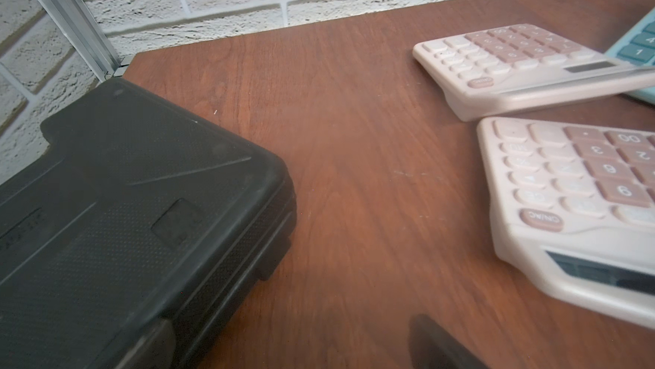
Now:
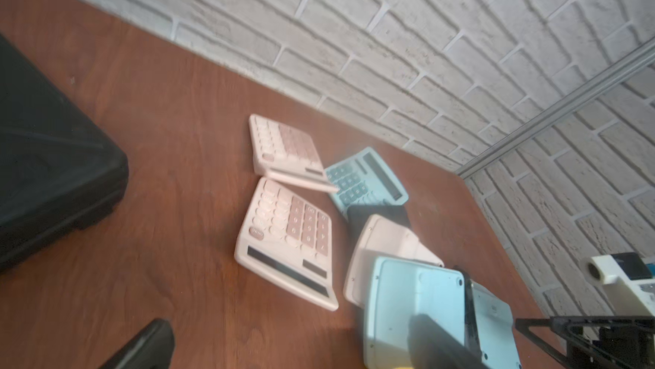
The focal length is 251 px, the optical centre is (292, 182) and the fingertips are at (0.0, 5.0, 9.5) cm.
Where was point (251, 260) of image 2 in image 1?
[577, 285]
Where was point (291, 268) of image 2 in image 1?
out of view
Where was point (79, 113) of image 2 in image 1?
[218, 127]
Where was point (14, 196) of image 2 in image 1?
[171, 264]
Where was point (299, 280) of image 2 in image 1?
out of view
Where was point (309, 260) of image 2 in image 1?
out of view
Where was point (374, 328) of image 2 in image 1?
out of view
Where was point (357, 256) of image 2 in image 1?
out of view
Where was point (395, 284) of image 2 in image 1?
out of view
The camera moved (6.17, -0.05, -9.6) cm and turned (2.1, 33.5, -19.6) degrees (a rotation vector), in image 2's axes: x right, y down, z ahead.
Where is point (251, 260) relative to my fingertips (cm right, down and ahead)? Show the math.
Match in image 1: (577, 285)
Lens distortion: small
Without the rotation = (577, 285) rotated by (-2.1, -33.5, 19.6) degrees = (330, 308)
Shift in x = 330 - 251 = 79 px
Pixels from centre = 330 - 292 = 38 px
Depth = (focal length * move right - pixels from centre * move ahead) / shift = (251 * 6.17 - 38 * (-9.6)) / 79 = (1548.67 - (-364.8)) / 79 = 1913.47 / 79 = 24.2 cm
Right of the camera: about -4.0 cm
Down from the camera: about 7.1 cm
Offset = (right, down, depth) - fingertips = (-4.0, 7.1, 24.2) - (0.0, 5.0, 9.5) = (-4.0, 2.1, 14.7) cm
Between the fingers? no
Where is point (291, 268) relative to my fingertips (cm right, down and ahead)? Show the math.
Match in image 1: out of view, so can't triangulate
Estimated depth: about 26.9 cm
Right of the camera: about -0.1 cm
Down from the camera: about 8.6 cm
Offset = (right, down, depth) - fingertips = (-0.1, 8.6, 26.9) - (0.0, 5.0, 9.5) = (-0.1, 3.6, 17.4) cm
Between the fingers? no
